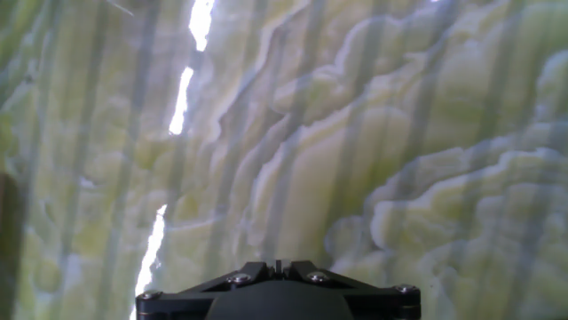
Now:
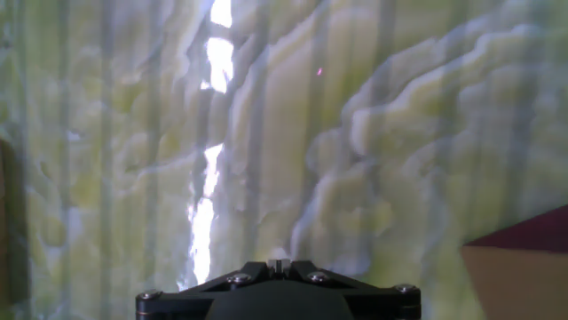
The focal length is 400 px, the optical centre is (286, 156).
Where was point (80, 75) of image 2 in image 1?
[104, 123]
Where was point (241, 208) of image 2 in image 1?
hidden
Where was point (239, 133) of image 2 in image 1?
[260, 206]
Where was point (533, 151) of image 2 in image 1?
[541, 265]
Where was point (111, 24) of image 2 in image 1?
[145, 80]
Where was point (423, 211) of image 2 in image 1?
[433, 307]
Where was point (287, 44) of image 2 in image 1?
[321, 129]
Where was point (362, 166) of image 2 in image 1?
[379, 255]
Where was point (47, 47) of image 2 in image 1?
[73, 91]
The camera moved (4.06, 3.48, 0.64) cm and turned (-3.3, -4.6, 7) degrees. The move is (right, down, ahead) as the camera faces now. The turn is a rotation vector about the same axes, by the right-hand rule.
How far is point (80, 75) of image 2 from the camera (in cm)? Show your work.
Same point in image 1: (104, 123)
Lens distortion: small
With the camera's turn undone = (104, 123) rotated by (3.3, 4.6, -7) degrees = (137, 121)
Disparity in x = 137 - 80 = 57 px
Pixels from centre = 137 - 286 = -149 px
Depth = (focal length · move right - pixels from centre · move ahead) / disparity = (400 · 4.06 - (-149) · 0.64) / 57 = (1624 - (-95.36)) / 57 = 1719.36 / 57 = 30.2 cm
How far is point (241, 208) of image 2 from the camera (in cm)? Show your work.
Same point in image 1: hidden, so can't triangulate
Depth ≈ 28.4 cm
